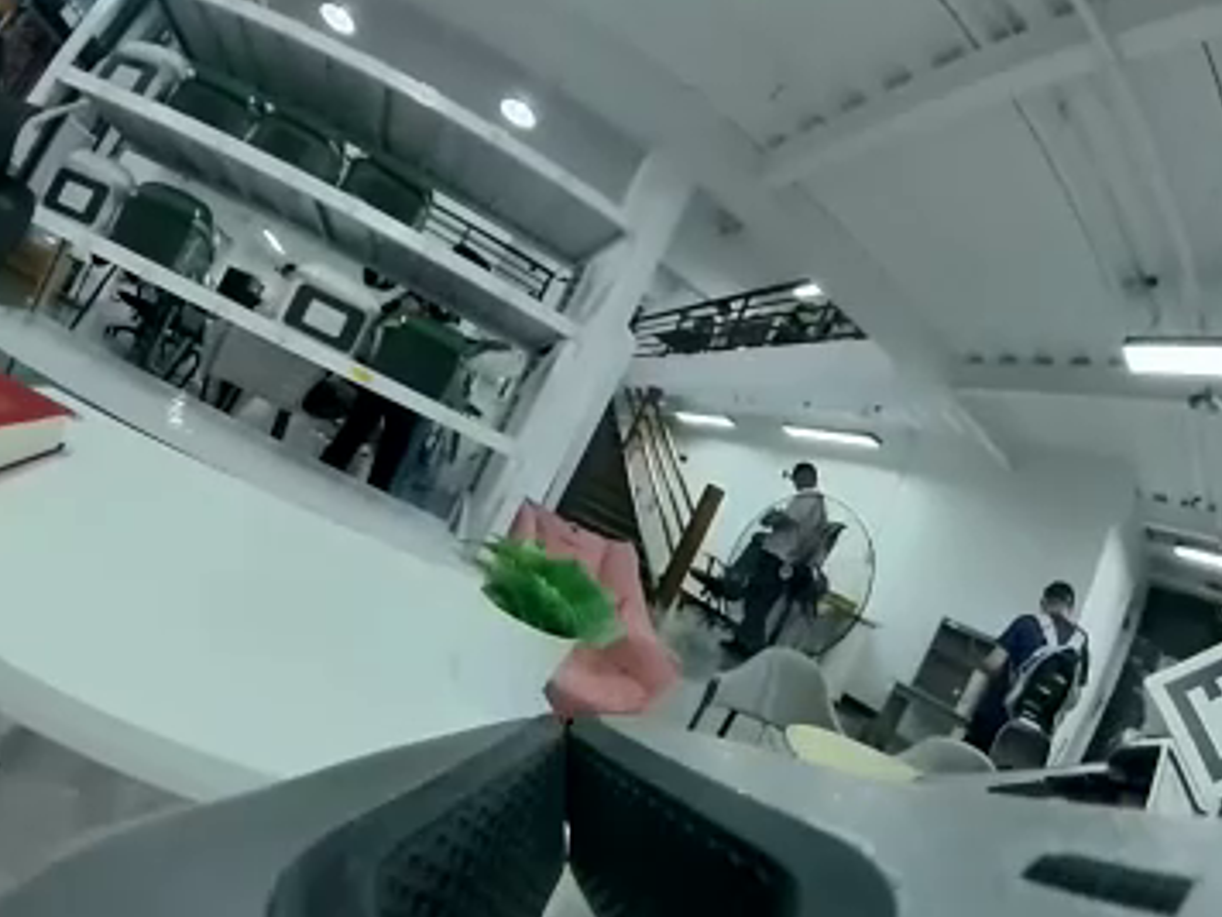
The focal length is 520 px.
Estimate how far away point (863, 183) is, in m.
2.069
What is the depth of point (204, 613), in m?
0.369
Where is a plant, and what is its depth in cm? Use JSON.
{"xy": [547, 592], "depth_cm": 44.6}
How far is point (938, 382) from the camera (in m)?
2.879
